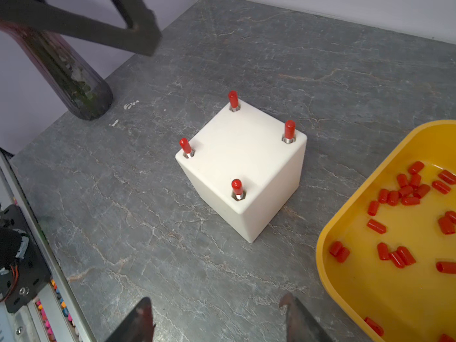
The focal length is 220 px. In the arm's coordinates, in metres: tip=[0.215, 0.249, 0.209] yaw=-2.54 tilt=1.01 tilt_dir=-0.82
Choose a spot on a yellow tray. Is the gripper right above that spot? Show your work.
Yellow tray: pixel (421, 302)
Spot straight below the gripper: (255, 319)
Error right in the picture: about 0.178 m
Error up in the picture: about 0.015 m
Picture right, in the arm's axes = (cos(yaw), sin(yaw)) = (cos(-2.54), sin(-2.54)) = (-0.824, -0.566)
Picture up, in the arm's axes = (-sin(yaw), cos(yaw)) = (0.566, -0.824)
Move = error right * picture right + error up * picture up = 0.178 * (-0.824, -0.566) + 0.015 * (0.566, -0.824) = (-0.138, -0.113) m
Target = tip + move = (0.215, 0.249) + (-0.138, -0.113) = (0.077, 0.136) m
Length of the move = sqrt((-0.138)^2 + (-0.113)^2) = 0.178 m
Lined up (within 0.02 m)? 0.178 >= 0.02, so no
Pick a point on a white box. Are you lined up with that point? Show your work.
White box: pixel (240, 147)
Spot straight below the gripper: (255, 319)
Error right in the picture: about 0.005 m (measured parallel to the ground, though from here the point appears left of the landing spot)
Error up in the picture: about 0.153 m
Picture right, in the arm's axes = (cos(yaw), sin(yaw)) = (cos(-2.54), sin(-2.54)) = (-0.824, -0.566)
Picture up, in the arm's axes = (-sin(yaw), cos(yaw)) = (0.566, -0.824)
Move = error right * picture right + error up * picture up = 0.005 * (-0.824, -0.566) + 0.153 * (0.566, -0.824) = (0.082, -0.129) m
Target = tip + move = (0.215, 0.249) + (0.082, -0.129) = (0.297, 0.120) m
Length of the move = sqrt(0.082^2 + (-0.129)^2) = 0.153 m
Lined up (within 0.02 m)? 0.153 >= 0.02, so no
